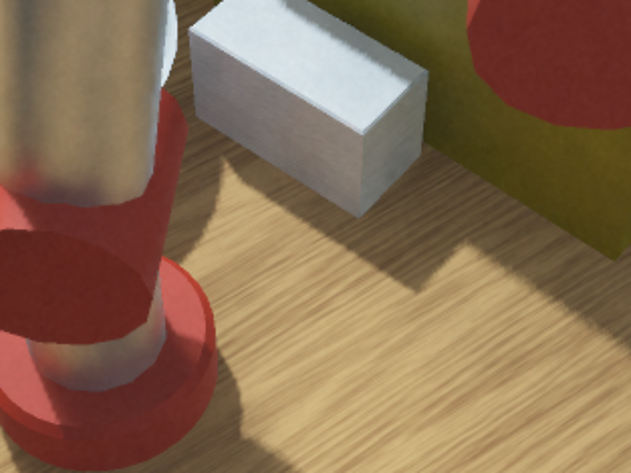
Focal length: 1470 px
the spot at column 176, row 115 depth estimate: 57.3 centimetres
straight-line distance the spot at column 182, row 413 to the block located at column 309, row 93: 15.7 centimetres
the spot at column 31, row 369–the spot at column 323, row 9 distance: 23.0 centimetres
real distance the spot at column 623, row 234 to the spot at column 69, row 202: 28.7 centimetres
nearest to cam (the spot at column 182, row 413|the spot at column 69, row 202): the spot at column 69, row 202
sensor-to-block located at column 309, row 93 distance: 67.9 centimetres
